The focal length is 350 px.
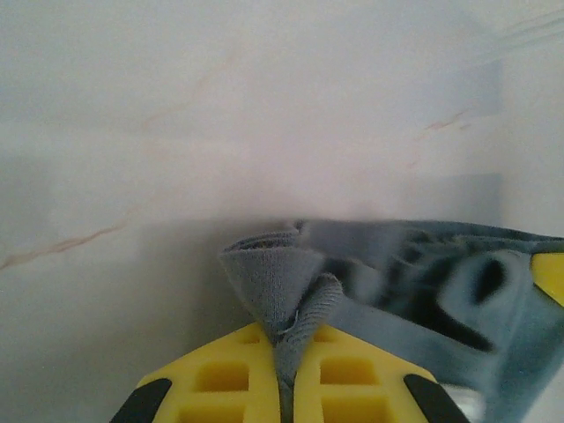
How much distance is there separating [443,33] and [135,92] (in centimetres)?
19.8

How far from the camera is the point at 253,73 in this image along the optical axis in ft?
0.393

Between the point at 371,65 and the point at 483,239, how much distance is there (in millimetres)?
109

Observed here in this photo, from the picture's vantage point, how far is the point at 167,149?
0.331ft

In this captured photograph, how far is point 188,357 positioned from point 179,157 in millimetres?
57

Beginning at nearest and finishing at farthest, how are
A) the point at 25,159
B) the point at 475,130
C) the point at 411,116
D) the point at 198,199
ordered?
the point at 25,159 → the point at 198,199 → the point at 411,116 → the point at 475,130

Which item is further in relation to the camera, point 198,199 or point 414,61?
point 414,61

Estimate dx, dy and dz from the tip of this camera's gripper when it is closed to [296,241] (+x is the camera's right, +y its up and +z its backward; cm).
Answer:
(0.4, 2.3, -3.7)

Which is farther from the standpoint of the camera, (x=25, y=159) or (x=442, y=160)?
(x=442, y=160)

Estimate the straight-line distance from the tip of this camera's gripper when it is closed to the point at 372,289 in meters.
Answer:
0.066

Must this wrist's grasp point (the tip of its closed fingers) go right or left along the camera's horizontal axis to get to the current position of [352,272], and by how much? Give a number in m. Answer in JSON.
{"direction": "right", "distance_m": 0.027}

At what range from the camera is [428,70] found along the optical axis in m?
0.200

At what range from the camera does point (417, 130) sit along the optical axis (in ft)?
0.636

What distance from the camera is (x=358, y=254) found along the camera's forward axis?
15.2cm

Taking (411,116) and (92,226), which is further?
(411,116)

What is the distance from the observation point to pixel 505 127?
0.291m

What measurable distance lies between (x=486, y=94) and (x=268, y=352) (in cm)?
27.0

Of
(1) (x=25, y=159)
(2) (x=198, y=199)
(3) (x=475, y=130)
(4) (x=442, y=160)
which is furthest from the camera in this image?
(3) (x=475, y=130)

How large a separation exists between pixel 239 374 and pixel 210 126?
0.239 feet

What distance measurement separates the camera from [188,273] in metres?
0.106

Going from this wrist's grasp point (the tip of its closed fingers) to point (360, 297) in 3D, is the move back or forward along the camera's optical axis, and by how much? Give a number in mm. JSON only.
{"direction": "forward", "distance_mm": 48}

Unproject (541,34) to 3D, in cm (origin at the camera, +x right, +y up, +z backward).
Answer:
(26.5, 18.0, -35.2)

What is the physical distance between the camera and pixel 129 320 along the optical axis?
9.5cm

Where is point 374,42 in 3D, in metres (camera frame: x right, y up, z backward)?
(0.044, 0.081, -0.165)

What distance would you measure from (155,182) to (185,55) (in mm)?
40

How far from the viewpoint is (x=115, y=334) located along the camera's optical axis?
0.093 meters

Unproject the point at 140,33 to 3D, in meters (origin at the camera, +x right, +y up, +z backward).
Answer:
(-0.039, 0.049, -0.095)
